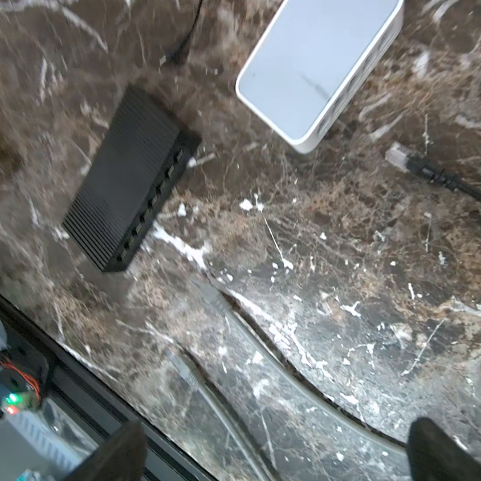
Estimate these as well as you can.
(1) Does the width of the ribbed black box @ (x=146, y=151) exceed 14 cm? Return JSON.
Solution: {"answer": false}
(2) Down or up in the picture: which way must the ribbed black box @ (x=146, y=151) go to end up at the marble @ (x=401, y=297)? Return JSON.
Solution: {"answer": "down"}
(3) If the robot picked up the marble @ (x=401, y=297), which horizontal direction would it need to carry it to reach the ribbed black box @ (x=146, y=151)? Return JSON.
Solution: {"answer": "left"}
